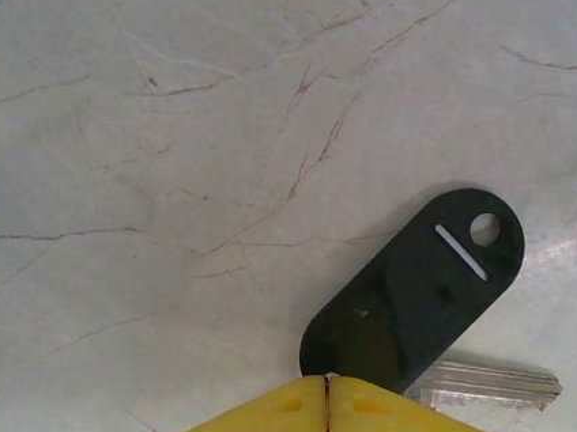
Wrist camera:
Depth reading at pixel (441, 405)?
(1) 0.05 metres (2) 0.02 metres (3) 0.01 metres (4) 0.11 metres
(4)
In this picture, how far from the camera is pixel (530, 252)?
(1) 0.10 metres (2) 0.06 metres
(1)
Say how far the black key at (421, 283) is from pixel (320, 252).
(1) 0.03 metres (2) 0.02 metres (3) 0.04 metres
(2)
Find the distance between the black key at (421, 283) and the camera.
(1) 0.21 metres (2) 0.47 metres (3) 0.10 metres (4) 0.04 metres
(3)
